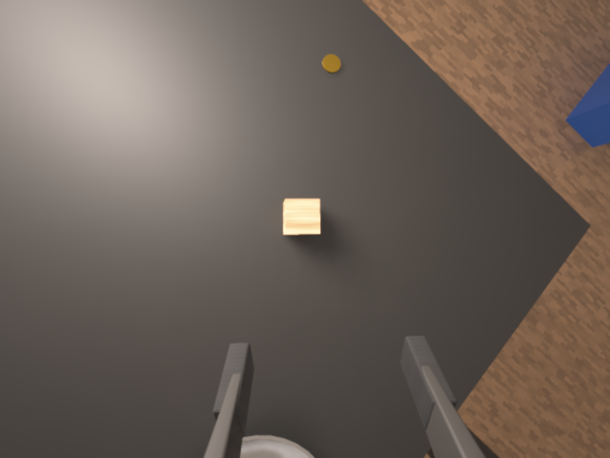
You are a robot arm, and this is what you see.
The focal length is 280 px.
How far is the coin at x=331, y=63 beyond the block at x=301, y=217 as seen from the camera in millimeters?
Approximately 37 millimeters.
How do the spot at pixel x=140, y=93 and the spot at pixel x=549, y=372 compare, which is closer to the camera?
Closer: the spot at pixel x=140, y=93
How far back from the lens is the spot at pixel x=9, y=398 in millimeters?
Around 230 millimeters.
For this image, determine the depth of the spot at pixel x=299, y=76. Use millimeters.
Roughly 272 millimeters from the viewpoint.
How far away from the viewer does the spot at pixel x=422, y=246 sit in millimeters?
Its depth is about 281 millimeters.
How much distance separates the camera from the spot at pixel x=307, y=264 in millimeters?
Maybe 266 millimeters.
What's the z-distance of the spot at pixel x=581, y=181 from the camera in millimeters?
Looks like 1197 millimeters.
